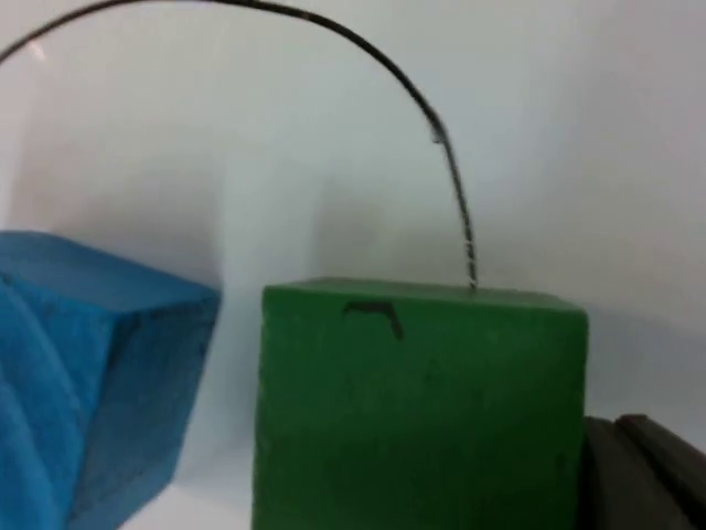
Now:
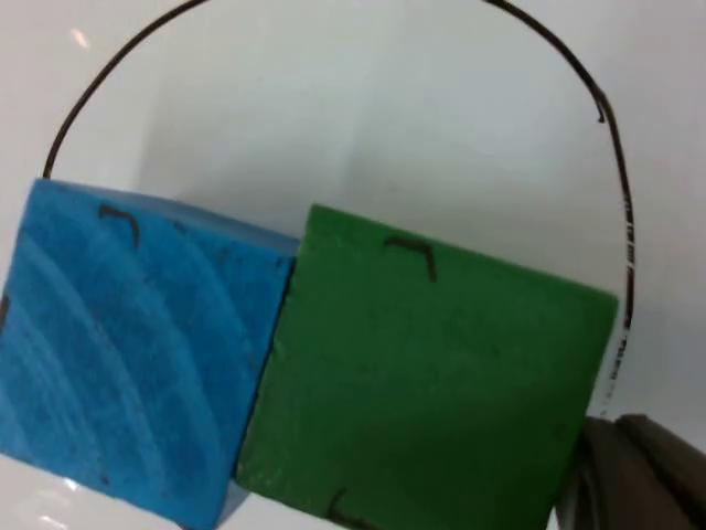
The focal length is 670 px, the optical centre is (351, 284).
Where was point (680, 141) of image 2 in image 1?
[517, 159]
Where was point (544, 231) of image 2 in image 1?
[394, 250]
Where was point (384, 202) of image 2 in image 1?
[242, 227]
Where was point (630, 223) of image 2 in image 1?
[474, 240]
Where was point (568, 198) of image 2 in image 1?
[416, 217]
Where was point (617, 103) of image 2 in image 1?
[456, 124]
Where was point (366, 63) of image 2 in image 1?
[218, 90]
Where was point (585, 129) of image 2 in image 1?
[428, 150]
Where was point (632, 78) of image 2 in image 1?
[470, 99]
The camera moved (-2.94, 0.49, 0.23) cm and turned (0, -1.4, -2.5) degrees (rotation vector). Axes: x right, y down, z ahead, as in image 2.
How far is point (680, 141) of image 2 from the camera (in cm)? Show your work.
Same point in image 1: (517, 159)
Lens distortion: small
Without the rotation = (517, 159) rotated by (0, 1.4, 2.5) degrees = (540, 166)
Disparity in x = 540 - 680 = -140 px
Pixels from centre = 540 - 351 = 189 px
Depth = (focal length × move right - pixels from centre × move ahead) / disparity = (670 × (-2.94) - 189 × 0.23) / (-140) = (-1969.8 - 43.47) / (-140) = -2013.27 / (-140) = 14.4 cm
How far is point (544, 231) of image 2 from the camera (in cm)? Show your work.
Same point in image 1: (394, 250)
Lens distortion: small
Without the rotation = (394, 250) rotated by (0, 1.4, 2.5) degrees = (412, 252)
Disparity in x = 412 - 544 = -132 px
Pixels from centre = 412 - 351 = 61 px
Depth = (focal length × move right - pixels from centre × move ahead) / disparity = (670 × (-2.94) - 61 × 0.23) / (-132) = (-1969.8 - 14.03) / (-132) = -1983.83 / (-132) = 15.0 cm
